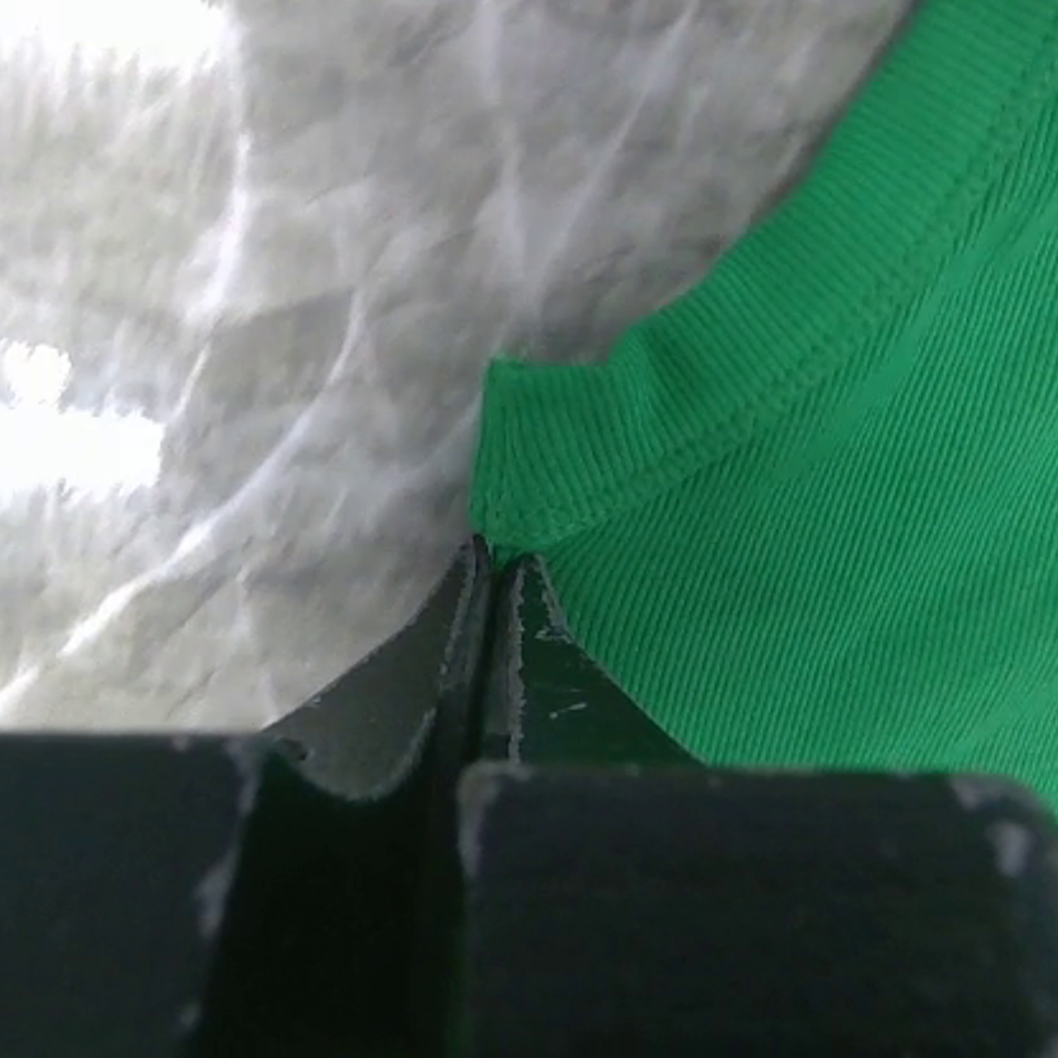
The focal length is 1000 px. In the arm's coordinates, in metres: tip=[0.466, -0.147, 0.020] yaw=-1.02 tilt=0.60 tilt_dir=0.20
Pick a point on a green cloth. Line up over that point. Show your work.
Green cloth: pixel (980, 474)
Where the gripper would land: (498, 560)
Error right in the picture ≈ 0.080 m
Error up in the picture ≈ 0.010 m
Picture right, in the arm's axes = (cos(yaw), sin(yaw)) = (cos(-1.02), sin(-1.02)) = (0.523, -0.852)
Picture up, in the arm's axes = (-sin(yaw), cos(yaw)) = (0.852, 0.523)
Move = error right × picture right + error up × picture up = 0.080 × (0.523, -0.852) + 0.010 × (0.852, 0.523) = (0.050, -0.063) m
Goal = tip + move = (0.466, -0.147) + (0.050, -0.063) = (0.516, -0.210) m
Distance to move = √(0.050² + (-0.063)²) = 0.080 m
Lined up to begin with (within 0.02 m)? 0.080 ≥ 0.02, so no
